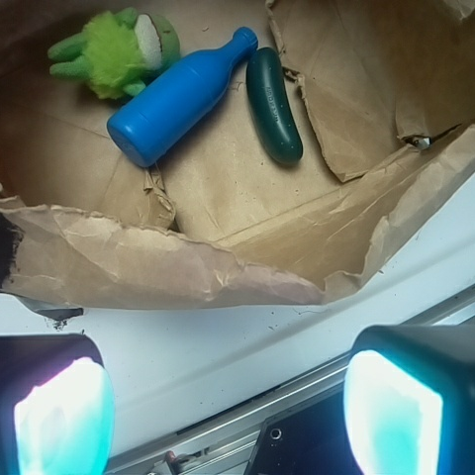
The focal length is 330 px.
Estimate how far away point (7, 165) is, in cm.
19.8
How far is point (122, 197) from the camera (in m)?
0.198
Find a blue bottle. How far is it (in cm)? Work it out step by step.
Pixel: (177, 98)
Edge pixels: (168, 69), (207, 113)
Size in the image = √((207 − 168)² + (113 − 69)²) = 59 px
Actual size ≈ 3.3 cm
Depth = focal length × actual size / size in the image = 330 × 3.3 / 59 = 18.5 cm
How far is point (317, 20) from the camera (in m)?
0.207
